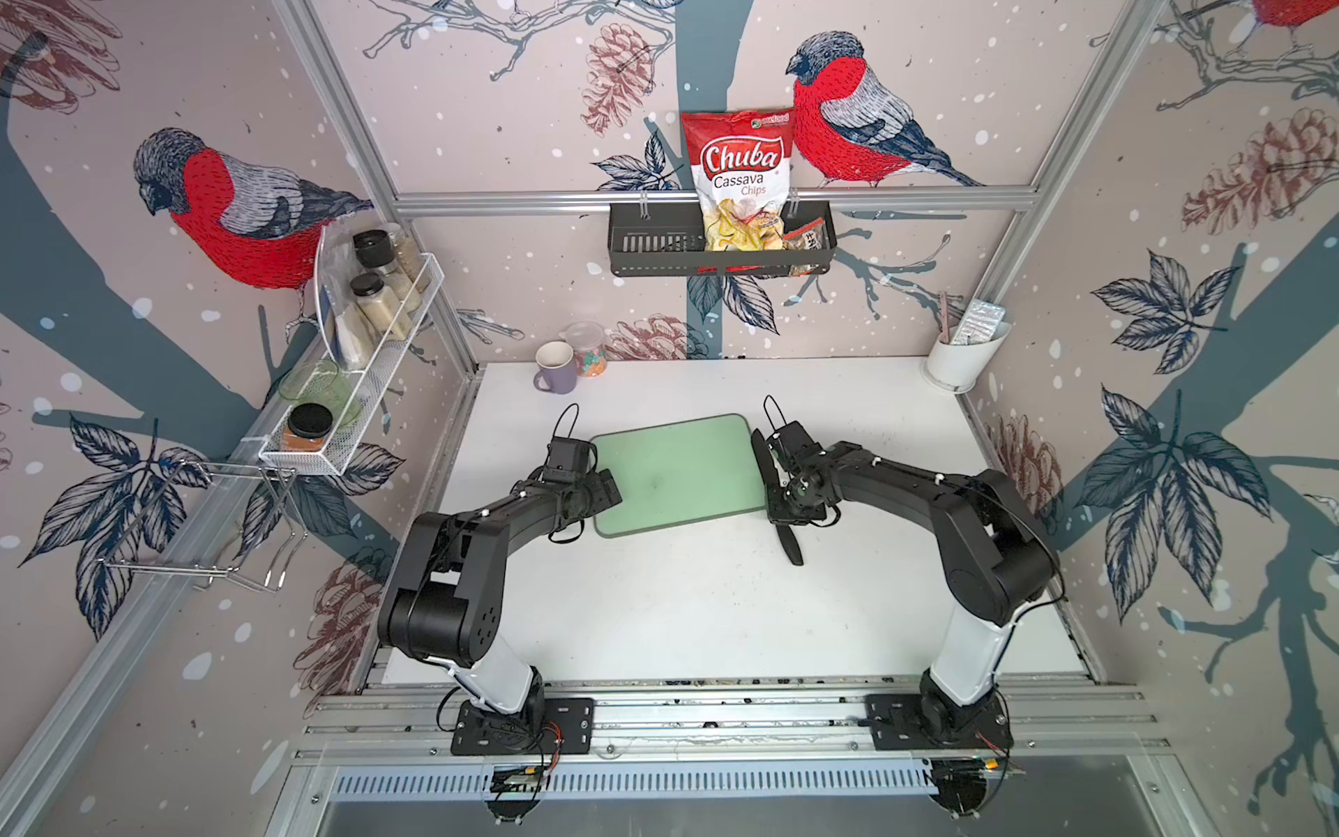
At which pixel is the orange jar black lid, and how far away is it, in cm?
(307, 425), 60.5 cm
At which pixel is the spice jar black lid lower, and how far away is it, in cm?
(374, 298), 76.5 cm
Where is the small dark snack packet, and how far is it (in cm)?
(812, 236), 87.0 cm
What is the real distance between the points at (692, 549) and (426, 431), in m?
0.666
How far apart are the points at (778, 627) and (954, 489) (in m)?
0.426
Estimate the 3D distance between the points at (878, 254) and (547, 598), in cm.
96.2
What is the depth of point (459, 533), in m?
0.518
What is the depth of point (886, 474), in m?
0.614
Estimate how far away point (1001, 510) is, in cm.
53.5
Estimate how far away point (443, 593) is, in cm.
48.2
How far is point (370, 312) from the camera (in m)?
0.778
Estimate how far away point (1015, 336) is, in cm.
104.9
